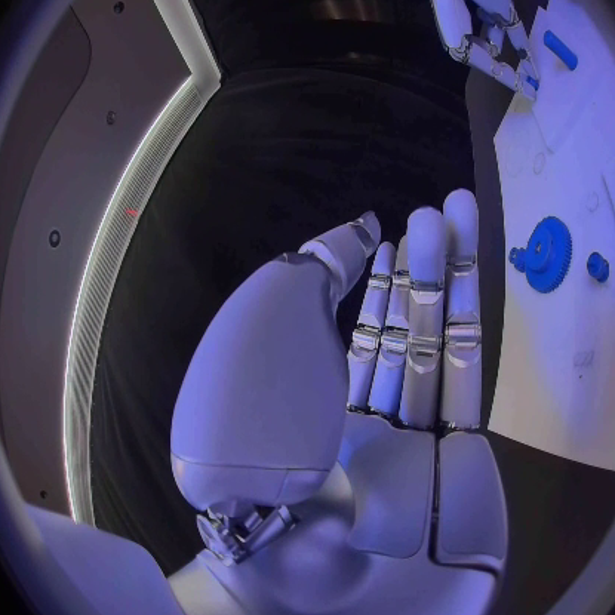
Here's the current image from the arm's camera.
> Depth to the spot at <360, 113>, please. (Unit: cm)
Approximately 70.5 centimeters.
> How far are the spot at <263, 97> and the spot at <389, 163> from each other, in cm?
Approximately 78.2 centimeters.
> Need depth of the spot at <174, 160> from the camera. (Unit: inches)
Approximately 35.8 inches.
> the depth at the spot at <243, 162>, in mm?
Approximately 772 millimeters.
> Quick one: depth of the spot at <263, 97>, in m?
Approximately 0.862 meters.
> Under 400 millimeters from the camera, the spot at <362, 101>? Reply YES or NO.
NO.
